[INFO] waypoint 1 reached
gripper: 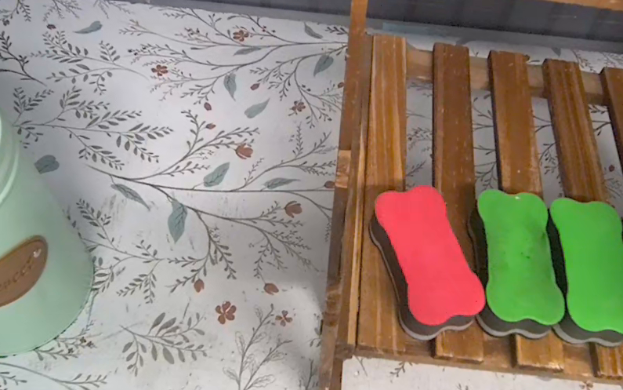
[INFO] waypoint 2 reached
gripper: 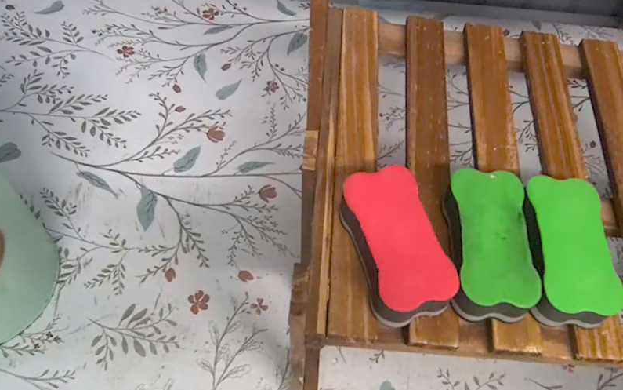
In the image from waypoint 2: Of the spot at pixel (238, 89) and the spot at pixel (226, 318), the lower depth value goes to the spot at pixel (226, 318).
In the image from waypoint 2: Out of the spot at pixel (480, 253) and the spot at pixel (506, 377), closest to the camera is the spot at pixel (480, 253).
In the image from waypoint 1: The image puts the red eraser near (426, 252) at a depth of 0.252 m.
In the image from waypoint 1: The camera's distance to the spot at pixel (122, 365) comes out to 0.386 m.
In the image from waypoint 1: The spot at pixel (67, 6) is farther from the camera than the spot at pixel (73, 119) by 0.082 m.
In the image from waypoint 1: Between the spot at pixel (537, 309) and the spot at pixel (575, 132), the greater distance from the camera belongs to the spot at pixel (575, 132).
